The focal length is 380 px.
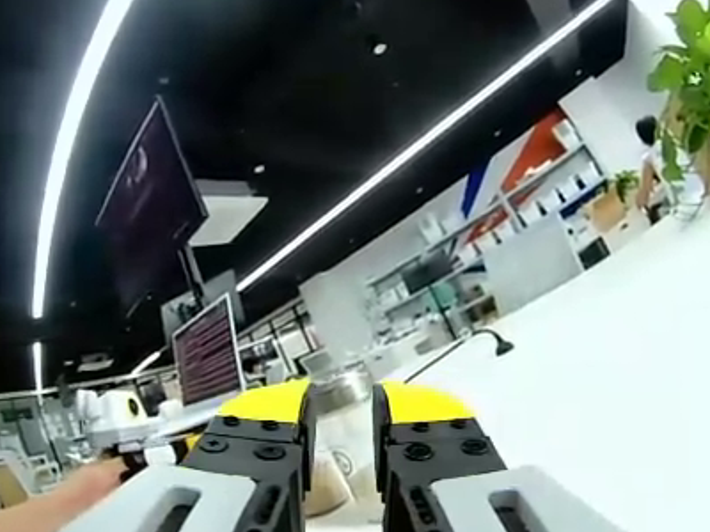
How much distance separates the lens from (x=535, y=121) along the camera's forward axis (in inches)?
191.51

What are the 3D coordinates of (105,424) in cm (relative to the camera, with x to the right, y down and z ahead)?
(-27.5, 19.1, 32.6)

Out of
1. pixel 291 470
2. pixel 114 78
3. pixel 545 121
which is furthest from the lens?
pixel 545 121

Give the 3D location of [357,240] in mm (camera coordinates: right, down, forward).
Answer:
(40, -392, 5704)

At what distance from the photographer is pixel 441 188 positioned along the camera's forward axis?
223.58 inches

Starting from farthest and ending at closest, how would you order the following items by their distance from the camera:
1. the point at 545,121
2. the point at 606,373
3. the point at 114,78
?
1. the point at 545,121
2. the point at 114,78
3. the point at 606,373

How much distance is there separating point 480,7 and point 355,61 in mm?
1275

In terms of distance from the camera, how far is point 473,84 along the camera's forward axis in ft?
12.012

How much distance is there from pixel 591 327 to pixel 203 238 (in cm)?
379.8

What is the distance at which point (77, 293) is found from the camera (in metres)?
4.055

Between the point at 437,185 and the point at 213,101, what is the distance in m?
3.853

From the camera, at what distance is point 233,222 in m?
3.698

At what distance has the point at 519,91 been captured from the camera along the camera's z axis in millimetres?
4199

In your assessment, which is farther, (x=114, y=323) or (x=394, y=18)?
(x=114, y=323)

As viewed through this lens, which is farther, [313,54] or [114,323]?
[114,323]

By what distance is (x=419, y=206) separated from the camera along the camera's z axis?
5.709 m

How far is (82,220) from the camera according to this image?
3004 millimetres

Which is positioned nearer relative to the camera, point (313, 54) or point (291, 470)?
point (291, 470)

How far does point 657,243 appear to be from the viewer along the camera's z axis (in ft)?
2.046

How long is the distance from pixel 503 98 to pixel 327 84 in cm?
261.7

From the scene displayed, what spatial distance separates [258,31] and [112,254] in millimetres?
1968

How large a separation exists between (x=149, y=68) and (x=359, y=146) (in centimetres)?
246.7

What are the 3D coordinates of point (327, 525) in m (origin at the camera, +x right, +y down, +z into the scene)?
(-0.021, 0.220, 0.258)
